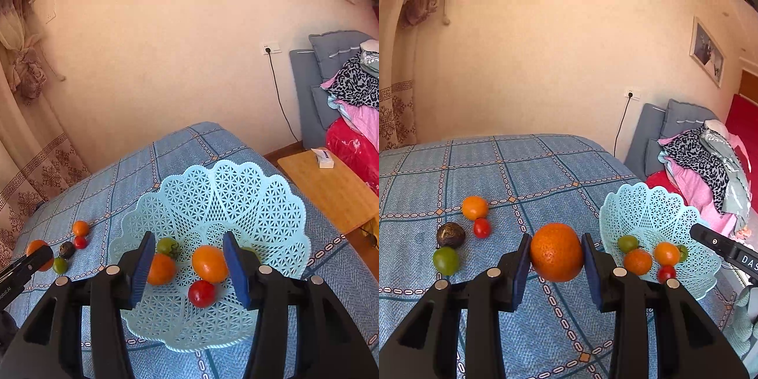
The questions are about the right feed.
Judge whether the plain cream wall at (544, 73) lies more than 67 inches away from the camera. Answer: No.
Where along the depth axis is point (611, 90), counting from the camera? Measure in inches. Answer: 46.2 inches.
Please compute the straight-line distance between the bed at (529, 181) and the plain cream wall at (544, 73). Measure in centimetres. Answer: 91.5 centimetres.
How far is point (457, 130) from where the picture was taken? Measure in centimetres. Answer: 90.6 centimetres.
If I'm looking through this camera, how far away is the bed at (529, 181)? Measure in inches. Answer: 13.5 inches.
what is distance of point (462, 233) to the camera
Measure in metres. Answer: 0.201 metres.
